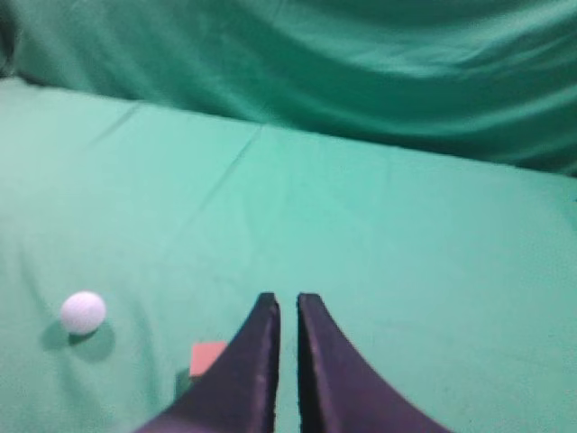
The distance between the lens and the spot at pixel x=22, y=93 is 764 millimetres.
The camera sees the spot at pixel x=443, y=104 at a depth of 591 millimetres.
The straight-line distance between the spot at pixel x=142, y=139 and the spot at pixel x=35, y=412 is 393 millimetres.
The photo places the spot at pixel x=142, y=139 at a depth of 649 millimetres.
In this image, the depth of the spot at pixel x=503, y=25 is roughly 511 millimetres.
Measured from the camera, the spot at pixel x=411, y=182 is 570 millimetres away.
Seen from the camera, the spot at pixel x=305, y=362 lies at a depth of 90 millimetres.
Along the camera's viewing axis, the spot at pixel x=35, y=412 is 352 millimetres out.
